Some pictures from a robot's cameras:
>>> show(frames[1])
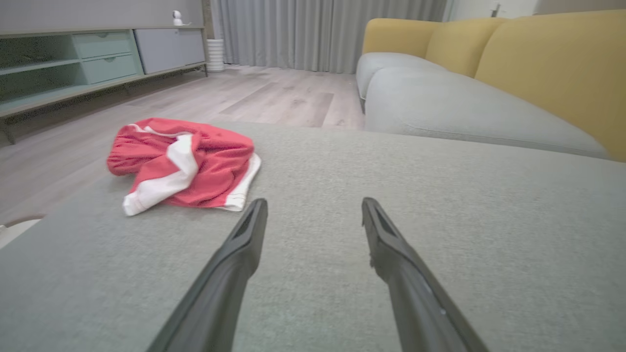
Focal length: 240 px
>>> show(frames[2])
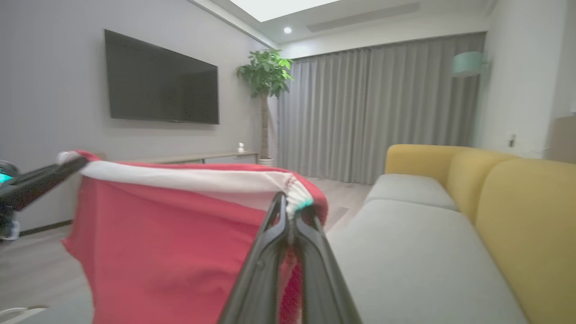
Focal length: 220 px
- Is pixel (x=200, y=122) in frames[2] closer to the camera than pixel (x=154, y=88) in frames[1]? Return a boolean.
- false
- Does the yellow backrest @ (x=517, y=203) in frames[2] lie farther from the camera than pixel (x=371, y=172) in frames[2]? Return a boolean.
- false
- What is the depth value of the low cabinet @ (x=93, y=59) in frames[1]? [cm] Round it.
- 145 cm
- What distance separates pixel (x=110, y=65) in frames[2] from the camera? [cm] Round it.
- 179 cm
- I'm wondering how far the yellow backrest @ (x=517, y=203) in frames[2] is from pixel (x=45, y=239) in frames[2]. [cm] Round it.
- 270 cm
